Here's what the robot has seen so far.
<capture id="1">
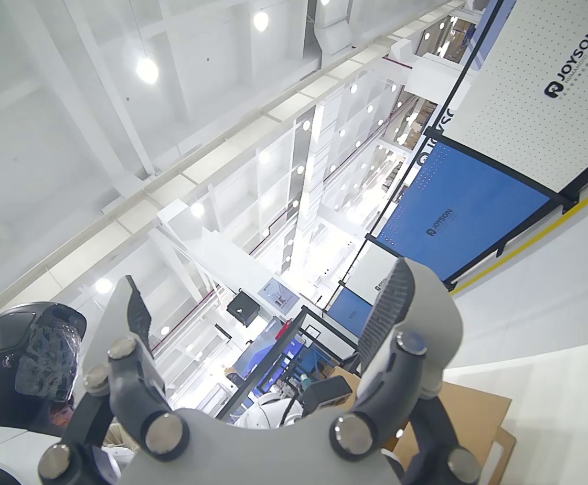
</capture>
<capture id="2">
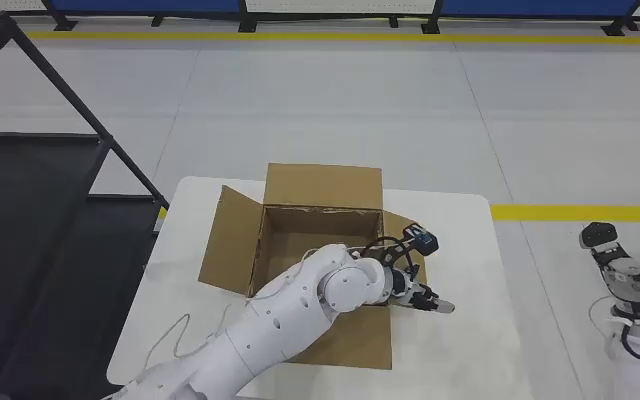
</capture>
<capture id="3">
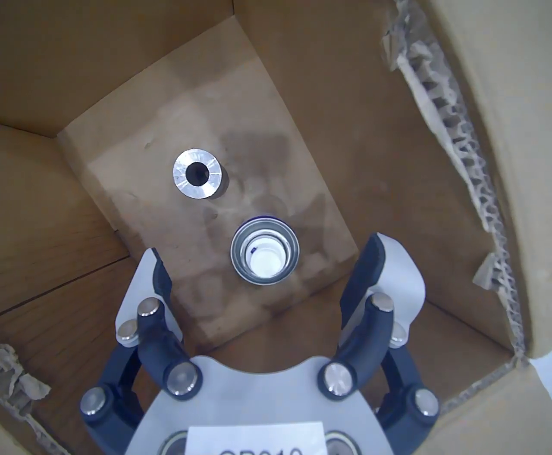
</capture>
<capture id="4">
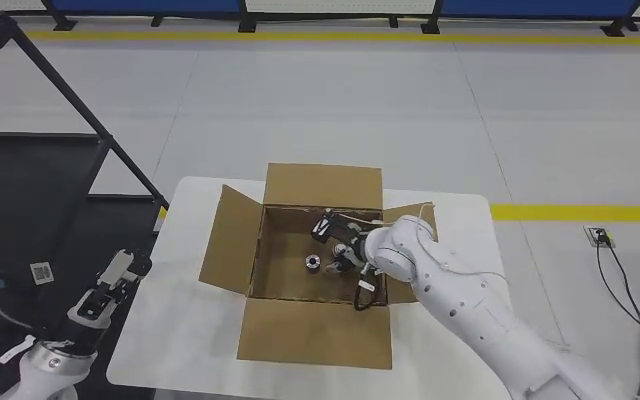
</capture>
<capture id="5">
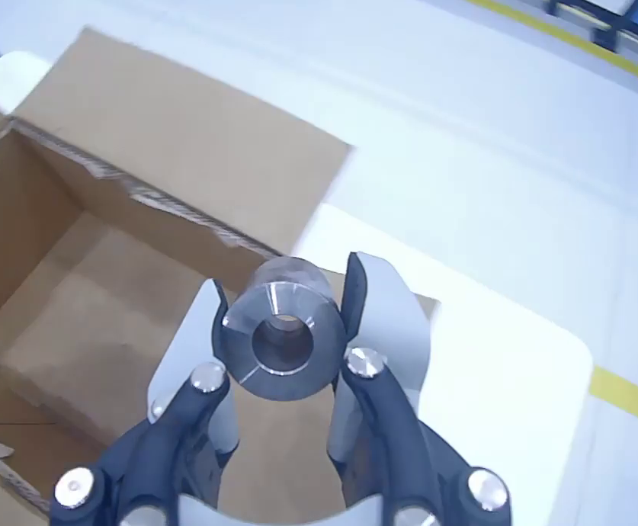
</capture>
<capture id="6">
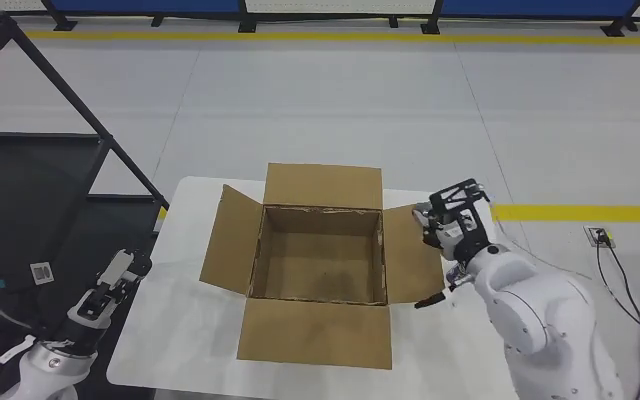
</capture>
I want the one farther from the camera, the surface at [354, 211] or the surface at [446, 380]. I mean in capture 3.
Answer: the surface at [354, 211]
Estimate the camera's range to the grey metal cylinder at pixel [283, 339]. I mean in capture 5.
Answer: approximately 0.4 feet
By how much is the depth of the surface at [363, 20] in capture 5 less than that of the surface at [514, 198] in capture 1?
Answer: 1.7 feet
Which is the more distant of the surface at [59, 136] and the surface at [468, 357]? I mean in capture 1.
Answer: the surface at [59, 136]
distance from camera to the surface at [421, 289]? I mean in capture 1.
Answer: approximately 0.3 feet
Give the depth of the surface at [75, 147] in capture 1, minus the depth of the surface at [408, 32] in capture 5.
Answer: 5.1 feet
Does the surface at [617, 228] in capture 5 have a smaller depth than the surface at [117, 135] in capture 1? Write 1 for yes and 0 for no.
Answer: 1
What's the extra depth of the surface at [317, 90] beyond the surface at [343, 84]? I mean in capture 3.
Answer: approximately 0.1 feet
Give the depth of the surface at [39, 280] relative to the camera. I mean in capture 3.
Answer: approximately 0.4 feet
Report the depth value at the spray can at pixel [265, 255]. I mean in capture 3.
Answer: approximately 0.4 feet
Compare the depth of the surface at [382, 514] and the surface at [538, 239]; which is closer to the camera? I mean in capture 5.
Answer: the surface at [382, 514]
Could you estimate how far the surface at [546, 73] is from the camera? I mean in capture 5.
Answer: approximately 5.3 feet
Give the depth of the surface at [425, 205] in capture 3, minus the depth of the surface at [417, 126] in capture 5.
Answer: -4.3 feet
